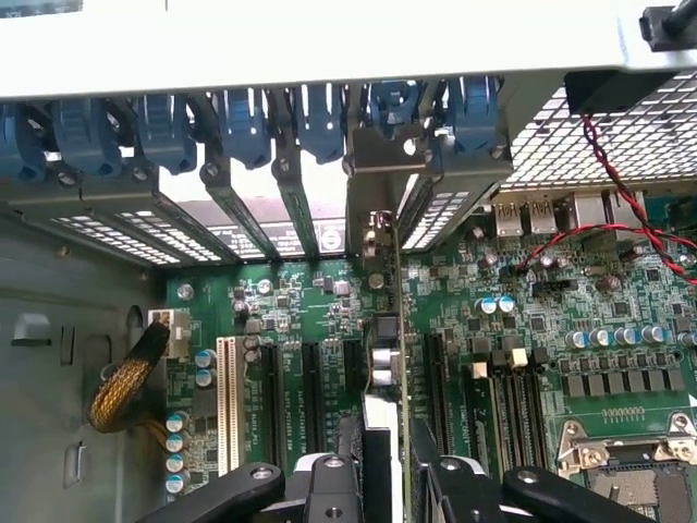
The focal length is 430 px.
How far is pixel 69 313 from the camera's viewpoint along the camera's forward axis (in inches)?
6.08

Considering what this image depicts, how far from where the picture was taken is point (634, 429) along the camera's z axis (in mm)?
214

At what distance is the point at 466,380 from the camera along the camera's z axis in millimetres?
216

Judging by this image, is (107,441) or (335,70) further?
(107,441)

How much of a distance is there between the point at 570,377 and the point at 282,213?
165 mm

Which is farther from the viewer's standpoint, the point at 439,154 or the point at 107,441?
the point at 107,441

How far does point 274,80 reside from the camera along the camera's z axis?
8.2cm

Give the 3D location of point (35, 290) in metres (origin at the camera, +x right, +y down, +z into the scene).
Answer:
(-0.101, 0.008, 0.138)

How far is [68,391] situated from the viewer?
0.499 ft

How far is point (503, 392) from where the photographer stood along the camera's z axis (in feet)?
0.695

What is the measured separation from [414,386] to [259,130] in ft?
0.505

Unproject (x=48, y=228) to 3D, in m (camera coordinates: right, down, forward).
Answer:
(-0.097, -0.012, 0.137)

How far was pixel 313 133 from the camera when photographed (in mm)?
110

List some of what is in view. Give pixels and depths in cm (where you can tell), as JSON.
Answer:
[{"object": "green motherboard", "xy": [545, 326], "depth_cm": 22.3}, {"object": "CPU socket", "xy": [625, 458], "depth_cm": 21.0}, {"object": "gpu", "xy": [383, 353]}]

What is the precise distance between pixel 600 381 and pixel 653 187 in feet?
0.326

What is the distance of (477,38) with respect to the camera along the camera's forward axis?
83 mm

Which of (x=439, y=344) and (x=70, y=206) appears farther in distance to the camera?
(x=439, y=344)

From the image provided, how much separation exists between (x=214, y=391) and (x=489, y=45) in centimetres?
19.0
